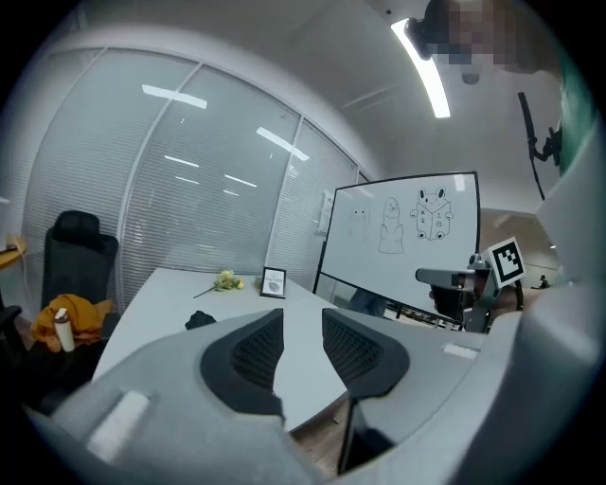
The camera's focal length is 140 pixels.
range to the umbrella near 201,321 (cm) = 34.7
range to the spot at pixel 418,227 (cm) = 79.2
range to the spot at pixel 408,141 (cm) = 219.4
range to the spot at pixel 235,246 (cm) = 103.4
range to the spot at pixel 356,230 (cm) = 117.8
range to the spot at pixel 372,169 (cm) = 226.5
